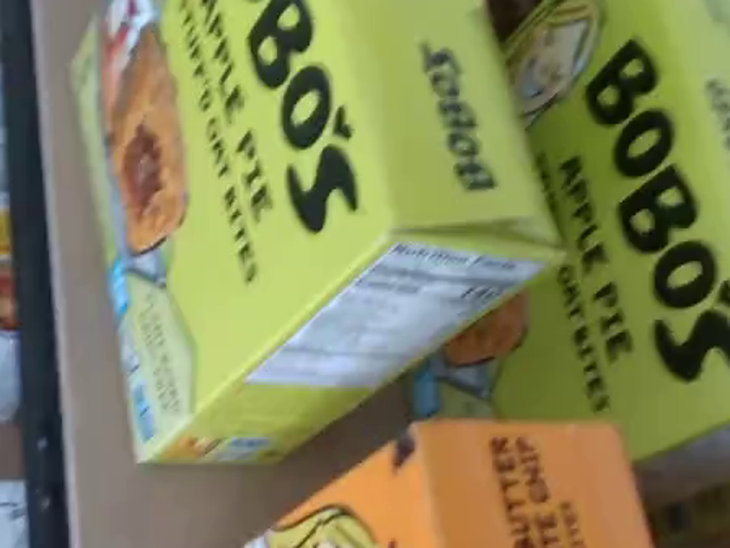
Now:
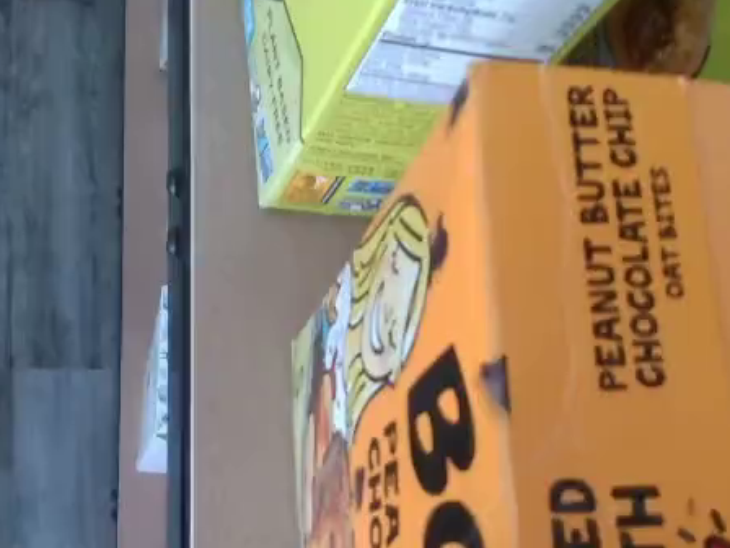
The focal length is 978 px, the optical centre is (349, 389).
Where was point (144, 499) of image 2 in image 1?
out of view
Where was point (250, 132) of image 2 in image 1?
[120, 390]
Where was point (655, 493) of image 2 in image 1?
out of view
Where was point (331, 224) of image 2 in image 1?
[205, 473]
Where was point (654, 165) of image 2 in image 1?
[562, 499]
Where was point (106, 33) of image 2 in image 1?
out of view
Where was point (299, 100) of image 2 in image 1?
[190, 379]
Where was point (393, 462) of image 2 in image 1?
out of view
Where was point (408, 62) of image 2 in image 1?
[303, 361]
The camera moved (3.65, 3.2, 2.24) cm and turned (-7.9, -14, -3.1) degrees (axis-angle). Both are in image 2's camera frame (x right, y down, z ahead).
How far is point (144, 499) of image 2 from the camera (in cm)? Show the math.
Same point in image 1: out of view, so can't triangulate
Depth by eye ≈ 87.9 cm
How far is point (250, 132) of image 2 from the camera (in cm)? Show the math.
Same point in image 1: (120, 390)
Lens distortion: small
Corrected for the turn = (120, 390) rotated by (7.9, 14, 3.1) degrees = (366, 250)
Disparity in y = 250 − 132 = 118 px
Pixels from centre = 250 − 389 = -139 px
Depth = (focal length × move down − pixels from centre × move ahead) ÷ disparity = (978 × 3.2 − (-139) × 2.24) ÷ 118 = (3129.6 − (-311.36)) ÷ 118 = 3440.96 ÷ 118 = 29.2 cm
